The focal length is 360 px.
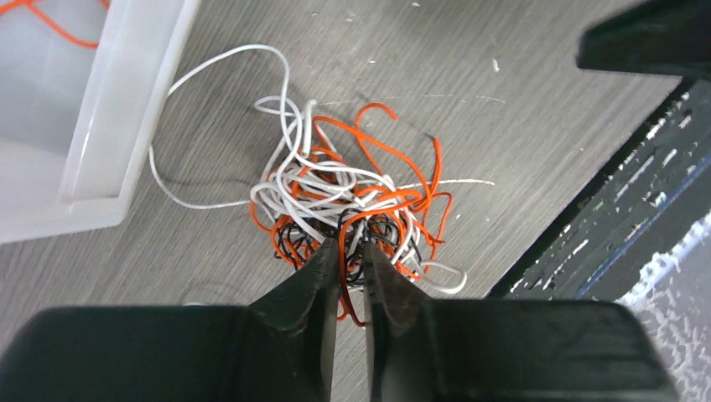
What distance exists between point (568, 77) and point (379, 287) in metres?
0.20

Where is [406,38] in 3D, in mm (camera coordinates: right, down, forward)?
(26, -84, 184)

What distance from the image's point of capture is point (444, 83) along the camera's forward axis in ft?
0.65

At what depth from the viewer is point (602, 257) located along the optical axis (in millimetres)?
283

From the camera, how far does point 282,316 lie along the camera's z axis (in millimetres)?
73

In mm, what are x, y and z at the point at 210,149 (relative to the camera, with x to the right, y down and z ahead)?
(-74, -28, 186)

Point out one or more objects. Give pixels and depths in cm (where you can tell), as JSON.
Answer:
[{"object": "white bin", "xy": [92, 126], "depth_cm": 13.1}, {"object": "orange strand", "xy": [50, 21]}, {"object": "black base rail", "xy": [604, 226], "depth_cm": 27.1}]

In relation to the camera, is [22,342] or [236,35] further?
[236,35]

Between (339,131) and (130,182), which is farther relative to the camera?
(339,131)

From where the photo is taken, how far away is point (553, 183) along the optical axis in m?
0.24

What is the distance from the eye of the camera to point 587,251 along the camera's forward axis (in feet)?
0.91

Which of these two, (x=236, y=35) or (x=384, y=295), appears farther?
(x=236, y=35)

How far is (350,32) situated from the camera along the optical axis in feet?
0.58

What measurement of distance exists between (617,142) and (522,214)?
7.9 centimetres

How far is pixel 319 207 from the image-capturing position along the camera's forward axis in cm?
16.2

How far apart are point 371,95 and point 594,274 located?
0.24 metres

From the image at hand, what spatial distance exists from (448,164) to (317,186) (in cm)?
9.4

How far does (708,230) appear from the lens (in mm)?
294
